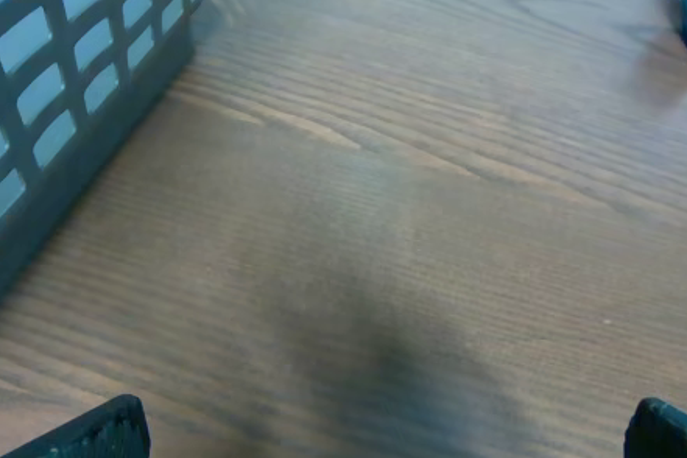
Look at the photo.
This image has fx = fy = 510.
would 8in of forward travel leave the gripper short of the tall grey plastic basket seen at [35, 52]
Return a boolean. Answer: false
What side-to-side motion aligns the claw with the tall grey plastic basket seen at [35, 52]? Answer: The side offset from the fingertips to the tall grey plastic basket seen at [35, 52] works out to 11.9cm left.
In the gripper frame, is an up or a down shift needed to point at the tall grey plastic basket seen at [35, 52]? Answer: For pointing at the tall grey plastic basket seen at [35, 52], the required vertical shift in gripper coordinates is up.
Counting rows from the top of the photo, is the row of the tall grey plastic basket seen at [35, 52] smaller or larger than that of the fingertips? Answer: The row number is smaller for the tall grey plastic basket seen at [35, 52].
